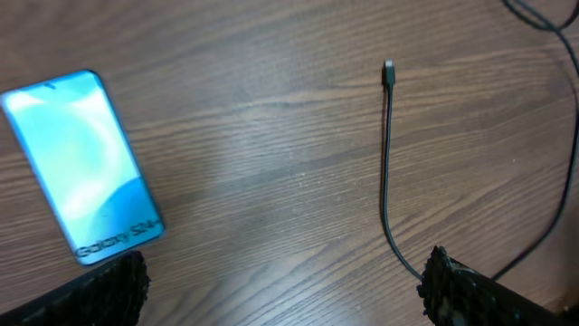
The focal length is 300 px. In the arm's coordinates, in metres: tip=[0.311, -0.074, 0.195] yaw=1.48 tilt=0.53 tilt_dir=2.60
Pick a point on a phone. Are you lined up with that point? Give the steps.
Phone: pixel (59, 111)
Spot straight below the gripper: (238, 200)
Gap right in the picture ≈ -0.148 m
Gap up in the picture ≈ 0.076 m
Picture right, in the arm's axes = (cos(yaw), sin(yaw)) = (cos(1.48), sin(1.48)) = (0.091, 0.996)
Picture up, in the arm's axes = (-sin(yaw), cos(yaw)) = (-0.996, 0.091)
Move = gap right * picture right + gap up * picture up = -0.148 * (0.091, 0.996) + 0.076 * (-0.996, 0.091) = (-0.089, -0.140) m
New position = tip + move = (0.311, -0.074) + (-0.089, -0.140) = (0.222, -0.214) m
Distance to move = sqrt((-0.089)^2 + (-0.140)^2) = 0.166 m
Lined up (within 0.02 m)? 0.166 >= 0.02, so no
